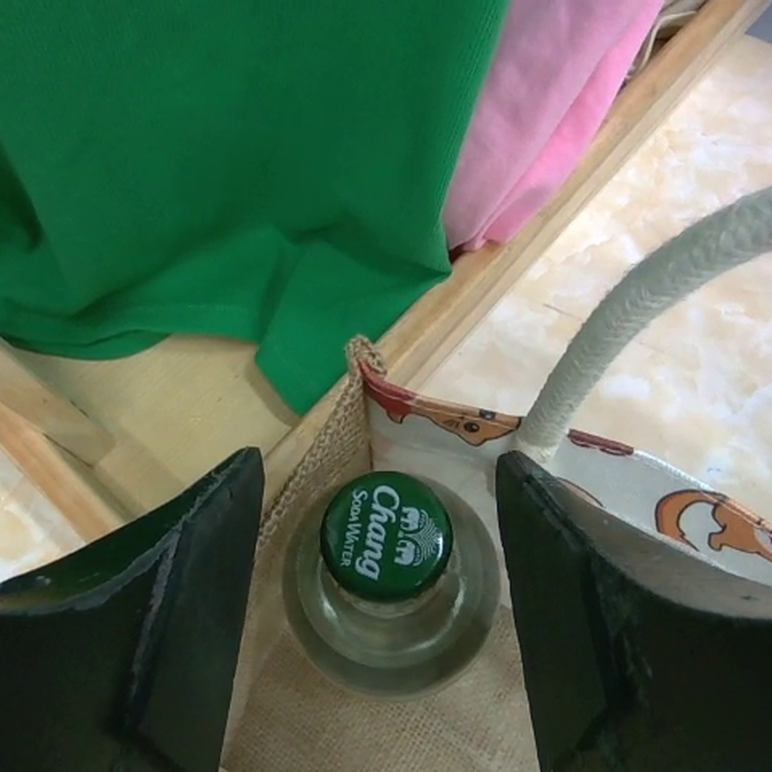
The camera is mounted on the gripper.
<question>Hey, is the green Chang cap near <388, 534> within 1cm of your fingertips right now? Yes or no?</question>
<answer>No.</answer>
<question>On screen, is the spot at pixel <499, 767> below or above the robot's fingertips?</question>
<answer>Below.</answer>
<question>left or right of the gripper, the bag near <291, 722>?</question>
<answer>left</answer>
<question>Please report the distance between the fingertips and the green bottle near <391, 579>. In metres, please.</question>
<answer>0.034</answer>
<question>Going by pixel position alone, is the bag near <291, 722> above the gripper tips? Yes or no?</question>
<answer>No.</answer>
